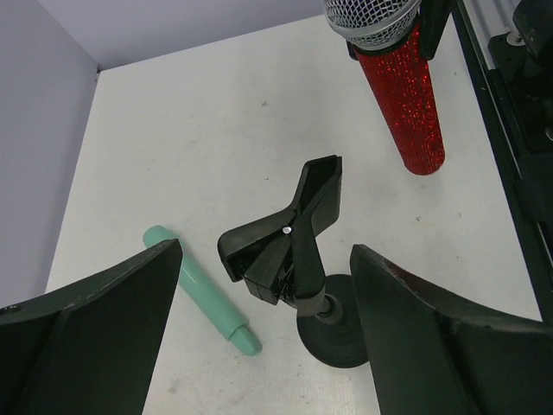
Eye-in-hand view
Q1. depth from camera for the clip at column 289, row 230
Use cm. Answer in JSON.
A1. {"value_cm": 15.0}

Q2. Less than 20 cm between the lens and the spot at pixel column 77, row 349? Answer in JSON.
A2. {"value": true}

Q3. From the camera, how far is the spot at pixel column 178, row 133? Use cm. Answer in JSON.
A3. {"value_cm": 60.9}

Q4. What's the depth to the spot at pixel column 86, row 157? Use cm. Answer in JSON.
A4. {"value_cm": 65.1}

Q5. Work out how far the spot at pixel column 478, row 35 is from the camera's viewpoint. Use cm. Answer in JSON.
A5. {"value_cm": 51.6}

